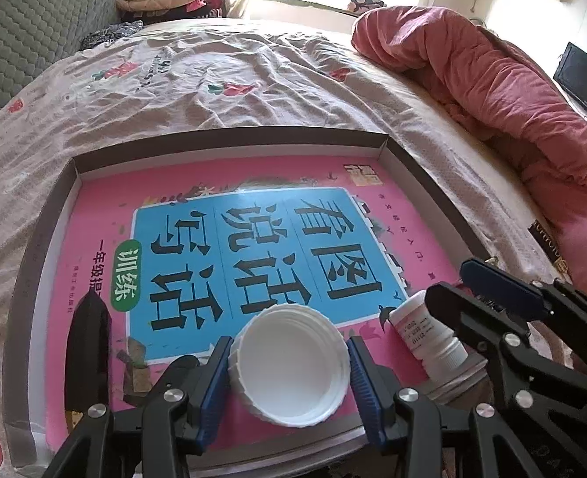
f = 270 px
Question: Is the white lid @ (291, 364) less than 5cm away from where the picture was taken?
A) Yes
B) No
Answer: B) No

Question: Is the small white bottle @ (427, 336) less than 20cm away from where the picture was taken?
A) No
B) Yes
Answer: B) Yes

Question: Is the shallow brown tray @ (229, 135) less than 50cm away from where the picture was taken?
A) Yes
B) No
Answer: A) Yes

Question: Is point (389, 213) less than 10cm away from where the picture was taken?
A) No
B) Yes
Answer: A) No

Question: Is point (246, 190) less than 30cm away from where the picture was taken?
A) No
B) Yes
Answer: B) Yes

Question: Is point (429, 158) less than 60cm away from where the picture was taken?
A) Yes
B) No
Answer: A) Yes

